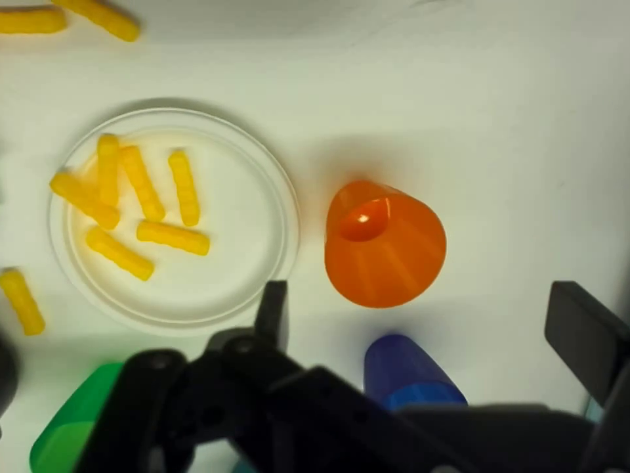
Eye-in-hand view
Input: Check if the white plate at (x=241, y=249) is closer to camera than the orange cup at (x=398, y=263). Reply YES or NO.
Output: NO
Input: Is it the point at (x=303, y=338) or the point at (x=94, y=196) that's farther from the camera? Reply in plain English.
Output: The point at (x=303, y=338), I'd say.
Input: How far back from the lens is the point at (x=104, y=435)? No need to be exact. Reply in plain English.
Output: Looks like 9 centimetres.
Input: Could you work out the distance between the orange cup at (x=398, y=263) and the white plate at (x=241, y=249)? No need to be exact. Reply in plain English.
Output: Straight line: 13 centimetres.
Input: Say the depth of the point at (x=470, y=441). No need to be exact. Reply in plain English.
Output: Around 9 centimetres.
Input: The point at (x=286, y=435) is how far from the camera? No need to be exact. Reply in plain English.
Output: Somewhere near 10 centimetres.
